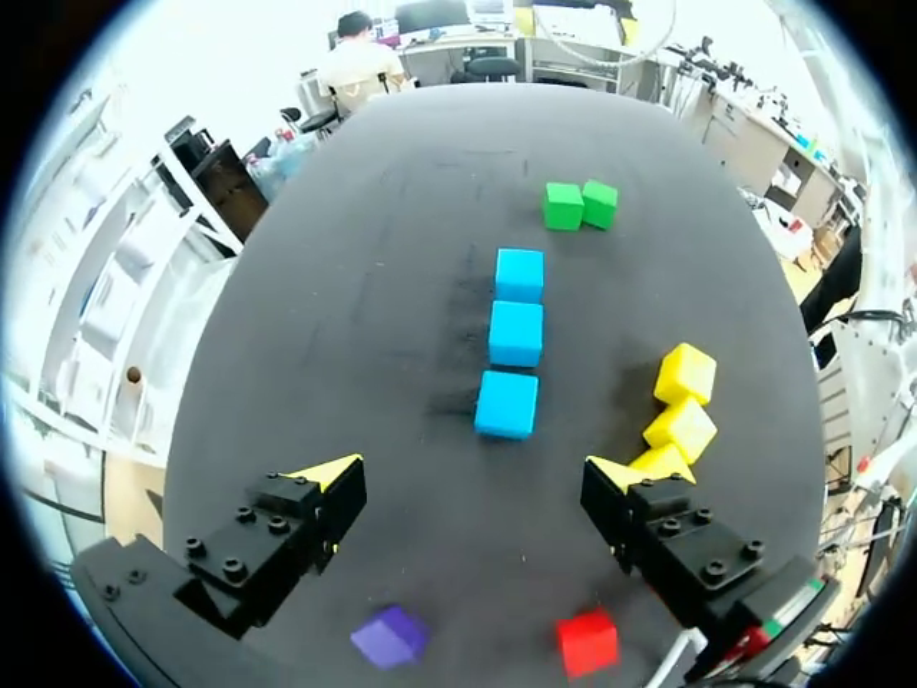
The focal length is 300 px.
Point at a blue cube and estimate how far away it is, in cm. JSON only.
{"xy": [507, 400], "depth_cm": 15.6}
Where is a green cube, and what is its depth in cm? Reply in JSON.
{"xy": [565, 207], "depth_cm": 22.2}
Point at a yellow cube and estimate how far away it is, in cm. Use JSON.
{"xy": [689, 371], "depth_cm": 15.1}
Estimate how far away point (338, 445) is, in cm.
18.3
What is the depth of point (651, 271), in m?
0.220
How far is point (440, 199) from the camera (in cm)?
27.4
